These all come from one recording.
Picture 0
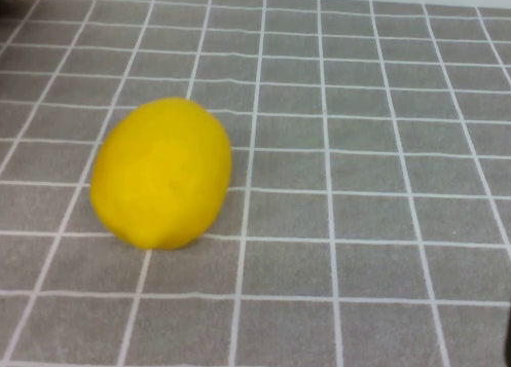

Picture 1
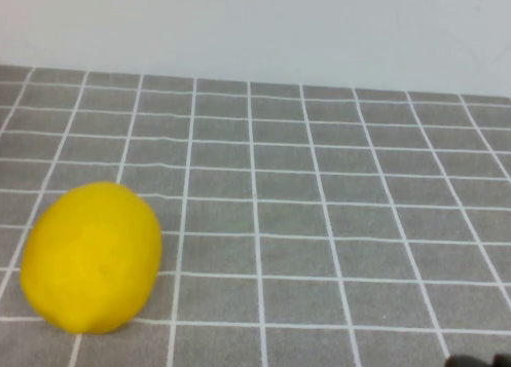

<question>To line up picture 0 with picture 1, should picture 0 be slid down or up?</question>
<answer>down</answer>
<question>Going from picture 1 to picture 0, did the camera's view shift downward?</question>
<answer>yes</answer>
